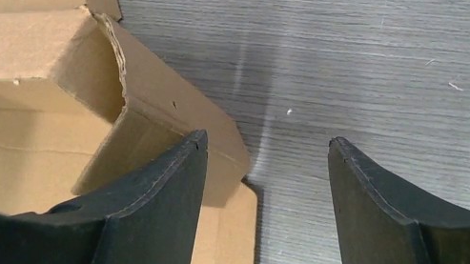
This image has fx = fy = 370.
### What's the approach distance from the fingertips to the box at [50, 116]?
Around 71 mm to go.

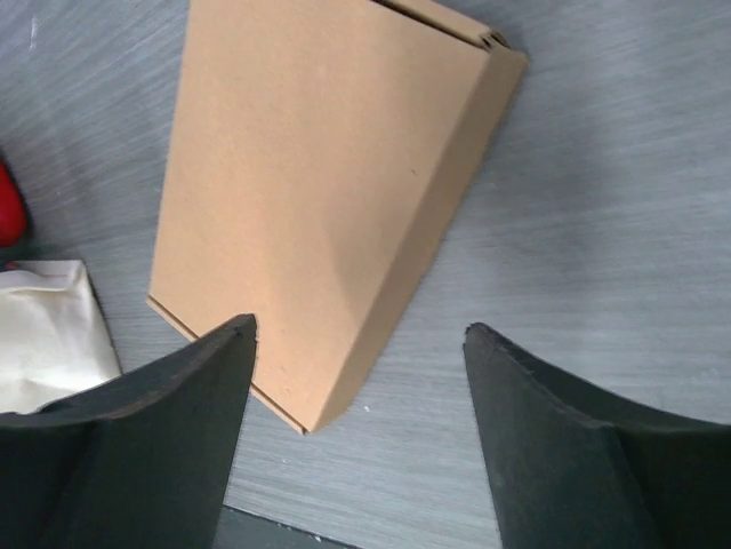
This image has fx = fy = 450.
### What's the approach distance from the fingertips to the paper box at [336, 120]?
Around 72 mm to go.

